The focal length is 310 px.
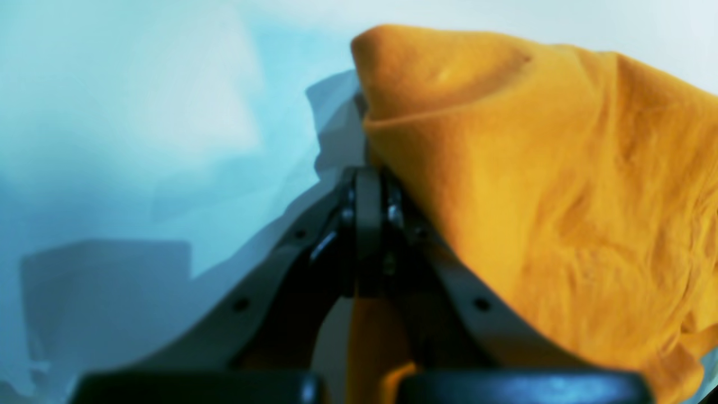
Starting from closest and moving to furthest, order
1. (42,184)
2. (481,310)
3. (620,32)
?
(481,310) < (42,184) < (620,32)

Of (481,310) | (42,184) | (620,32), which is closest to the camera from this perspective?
(481,310)

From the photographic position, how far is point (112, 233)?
0.099 m

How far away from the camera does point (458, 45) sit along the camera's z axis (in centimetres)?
10.9

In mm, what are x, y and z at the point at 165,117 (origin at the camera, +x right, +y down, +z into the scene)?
(-66, -29, 100)

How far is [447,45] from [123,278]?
0.138m

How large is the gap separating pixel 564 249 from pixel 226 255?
149 millimetres

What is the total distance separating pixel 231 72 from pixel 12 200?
0.077 meters

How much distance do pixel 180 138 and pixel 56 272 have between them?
0.192 feet

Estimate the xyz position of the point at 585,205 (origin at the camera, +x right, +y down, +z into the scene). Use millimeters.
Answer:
(105, 0, 144)

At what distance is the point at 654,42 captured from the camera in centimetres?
15.7

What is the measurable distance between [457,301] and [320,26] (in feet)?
0.343

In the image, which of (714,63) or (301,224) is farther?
(714,63)

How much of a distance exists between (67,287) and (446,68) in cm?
14.7

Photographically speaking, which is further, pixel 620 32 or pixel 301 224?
pixel 620 32

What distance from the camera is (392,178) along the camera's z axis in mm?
105

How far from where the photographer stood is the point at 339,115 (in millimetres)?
117

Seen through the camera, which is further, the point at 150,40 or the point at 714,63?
the point at 714,63

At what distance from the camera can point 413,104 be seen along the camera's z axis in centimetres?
10.3

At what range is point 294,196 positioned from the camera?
0.114 meters

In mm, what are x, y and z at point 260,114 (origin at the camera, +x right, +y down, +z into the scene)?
(-37, -32, 108)

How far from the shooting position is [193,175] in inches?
4.07

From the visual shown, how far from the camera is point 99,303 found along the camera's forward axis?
0.101 m
